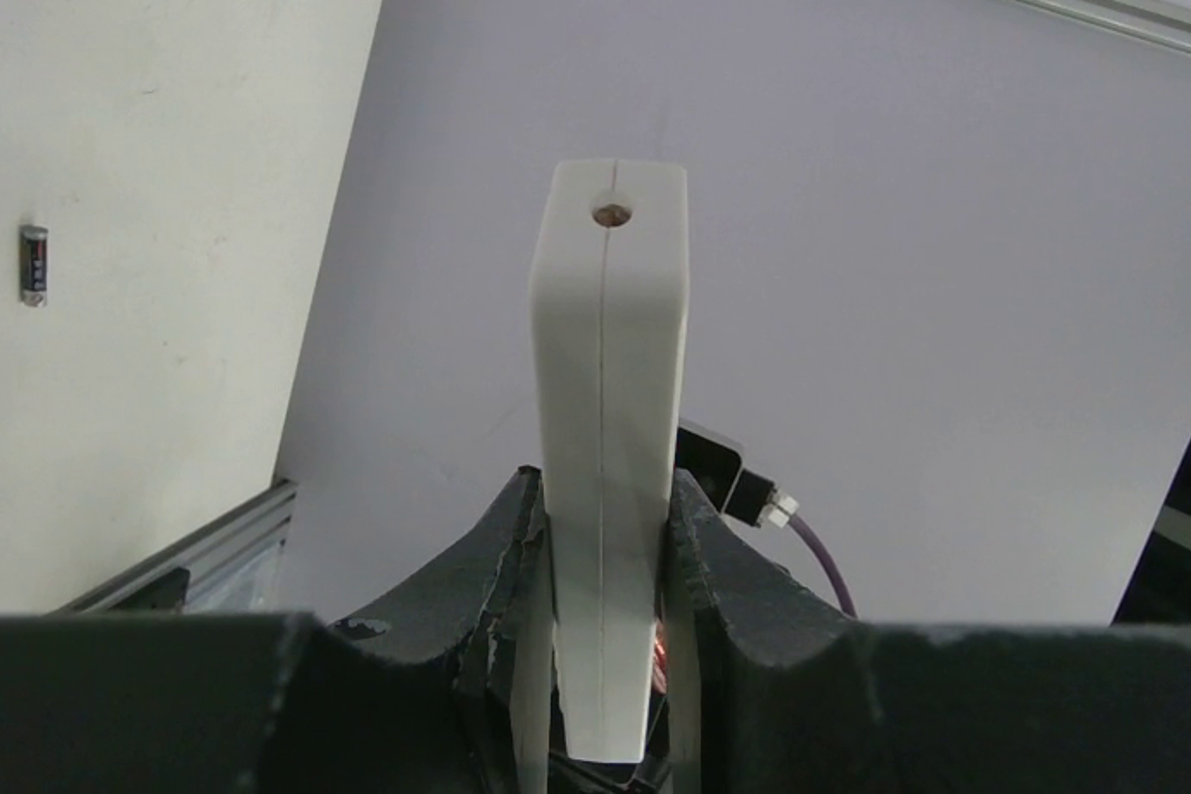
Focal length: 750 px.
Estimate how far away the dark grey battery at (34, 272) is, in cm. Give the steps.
Real span: about 4.3 cm
Endpoints: (34, 226), (34, 306)
Span in the image = 306 - 226 = 80 px
Distance = focal length * real span / span in the image = 750 * 4.3 / 80 = 40.3 cm
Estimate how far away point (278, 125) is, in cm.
58.0
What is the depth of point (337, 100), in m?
0.660
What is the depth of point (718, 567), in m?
0.091
